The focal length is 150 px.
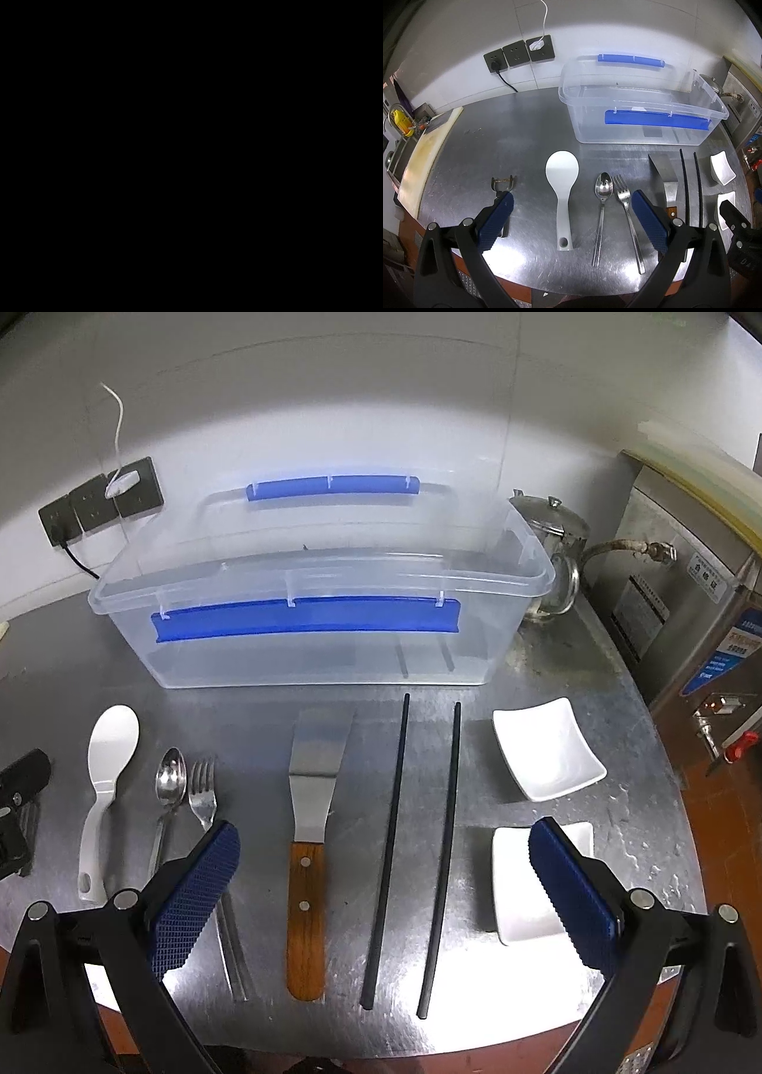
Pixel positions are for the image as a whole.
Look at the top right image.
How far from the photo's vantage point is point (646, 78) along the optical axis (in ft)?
1.45

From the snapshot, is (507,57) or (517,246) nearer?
(517,246)

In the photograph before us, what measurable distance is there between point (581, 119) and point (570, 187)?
14.1 cm

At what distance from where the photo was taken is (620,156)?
0.34 m

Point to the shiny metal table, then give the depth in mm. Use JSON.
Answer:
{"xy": [524, 123], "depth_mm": 440}

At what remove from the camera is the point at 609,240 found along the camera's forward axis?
0.770 ft

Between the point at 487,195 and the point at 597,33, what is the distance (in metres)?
0.57

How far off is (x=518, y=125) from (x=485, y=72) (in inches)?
13.31

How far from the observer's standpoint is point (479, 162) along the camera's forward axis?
0.37 m

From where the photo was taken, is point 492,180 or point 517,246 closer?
point 517,246

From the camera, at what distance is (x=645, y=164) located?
31.7cm

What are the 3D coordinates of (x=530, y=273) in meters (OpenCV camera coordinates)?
(-0.086, 0.236, 0.202)

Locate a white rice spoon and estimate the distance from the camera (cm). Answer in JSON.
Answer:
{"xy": [562, 189], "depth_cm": 29.6}

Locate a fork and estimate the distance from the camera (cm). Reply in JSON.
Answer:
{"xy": [624, 201], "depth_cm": 26.8}

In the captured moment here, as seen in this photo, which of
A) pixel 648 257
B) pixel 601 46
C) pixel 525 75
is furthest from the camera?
pixel 525 75

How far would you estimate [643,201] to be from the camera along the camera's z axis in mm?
95

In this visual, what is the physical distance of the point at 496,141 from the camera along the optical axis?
0.41 m

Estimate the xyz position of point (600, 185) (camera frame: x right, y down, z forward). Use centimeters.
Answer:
(5.4, 6.6, 29.1)

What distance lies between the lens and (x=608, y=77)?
1.538 ft

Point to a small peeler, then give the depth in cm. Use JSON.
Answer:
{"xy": [501, 185], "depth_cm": 31.9}

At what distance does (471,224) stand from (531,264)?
0.771 feet
